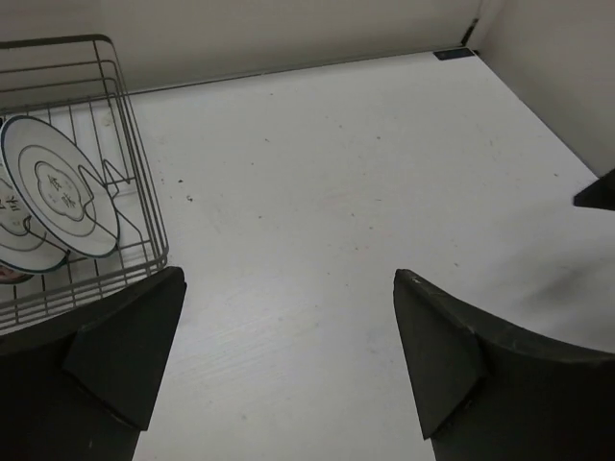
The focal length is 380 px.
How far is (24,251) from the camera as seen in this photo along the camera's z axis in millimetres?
409

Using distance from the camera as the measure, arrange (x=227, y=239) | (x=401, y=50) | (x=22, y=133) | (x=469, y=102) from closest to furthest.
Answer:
(x=22, y=133) → (x=227, y=239) → (x=469, y=102) → (x=401, y=50)

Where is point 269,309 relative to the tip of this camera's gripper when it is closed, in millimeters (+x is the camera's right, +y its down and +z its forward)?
(-34, 81, 339)

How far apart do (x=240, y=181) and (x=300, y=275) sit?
18.0 cm

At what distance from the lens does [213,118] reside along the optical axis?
0.649m

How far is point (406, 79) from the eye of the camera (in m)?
0.789

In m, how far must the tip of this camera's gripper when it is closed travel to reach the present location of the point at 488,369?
0.088

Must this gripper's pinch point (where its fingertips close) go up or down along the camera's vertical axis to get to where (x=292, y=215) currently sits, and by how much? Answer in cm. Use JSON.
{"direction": "up", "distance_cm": 4.5}

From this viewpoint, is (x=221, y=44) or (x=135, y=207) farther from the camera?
(x=221, y=44)

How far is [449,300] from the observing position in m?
0.106

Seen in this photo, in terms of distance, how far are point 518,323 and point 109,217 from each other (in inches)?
23.20

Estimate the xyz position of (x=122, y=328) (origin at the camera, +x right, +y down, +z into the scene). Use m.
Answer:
(-0.048, 0.025, 0.100)

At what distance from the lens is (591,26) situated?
0.735 meters

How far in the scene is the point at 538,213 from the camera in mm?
646

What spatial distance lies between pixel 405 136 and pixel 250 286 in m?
0.408

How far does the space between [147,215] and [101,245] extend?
8.6cm

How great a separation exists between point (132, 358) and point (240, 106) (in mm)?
630

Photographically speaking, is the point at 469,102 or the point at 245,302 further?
the point at 469,102

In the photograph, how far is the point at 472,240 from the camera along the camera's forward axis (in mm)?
595

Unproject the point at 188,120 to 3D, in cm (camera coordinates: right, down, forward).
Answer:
(-18.9, -19.3, 63.8)

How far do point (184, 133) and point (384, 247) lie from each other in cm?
37.3

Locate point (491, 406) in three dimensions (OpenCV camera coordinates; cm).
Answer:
(3.7, 3.3, 7.2)

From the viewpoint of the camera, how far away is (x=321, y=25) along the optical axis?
0.737m

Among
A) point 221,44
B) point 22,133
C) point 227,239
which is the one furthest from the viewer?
point 221,44

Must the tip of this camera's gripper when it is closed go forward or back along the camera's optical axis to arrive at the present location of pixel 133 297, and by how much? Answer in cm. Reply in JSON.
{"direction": "back", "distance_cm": 4.1}

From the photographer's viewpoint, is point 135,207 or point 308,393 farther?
point 135,207

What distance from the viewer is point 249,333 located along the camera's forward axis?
1.541ft
